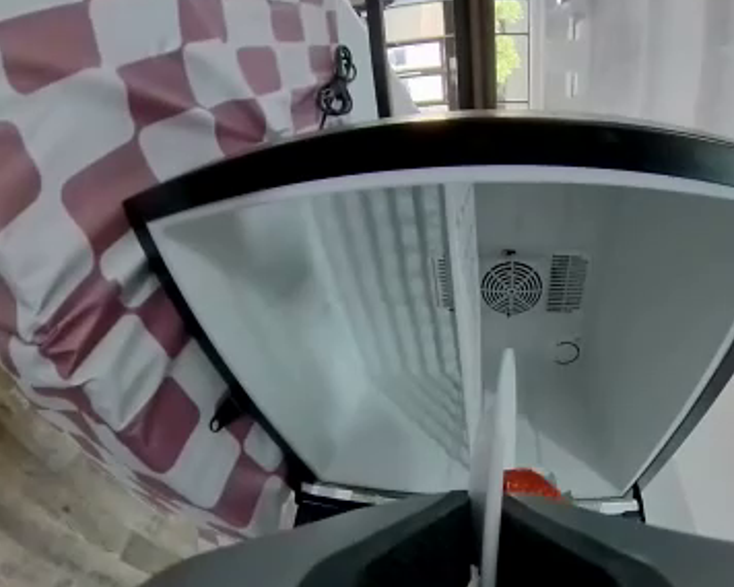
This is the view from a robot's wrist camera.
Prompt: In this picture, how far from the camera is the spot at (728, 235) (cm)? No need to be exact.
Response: 11 cm or so.

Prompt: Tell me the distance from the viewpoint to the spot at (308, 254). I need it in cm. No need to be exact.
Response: About 42 cm from the camera.

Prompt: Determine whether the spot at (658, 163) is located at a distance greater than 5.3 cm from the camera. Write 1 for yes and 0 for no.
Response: 1

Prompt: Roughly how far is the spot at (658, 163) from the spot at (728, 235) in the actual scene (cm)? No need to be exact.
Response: Estimated: 10 cm.

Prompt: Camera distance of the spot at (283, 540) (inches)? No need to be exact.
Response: That's 3 in.

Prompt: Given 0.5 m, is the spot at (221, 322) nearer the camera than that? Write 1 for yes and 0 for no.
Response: 1

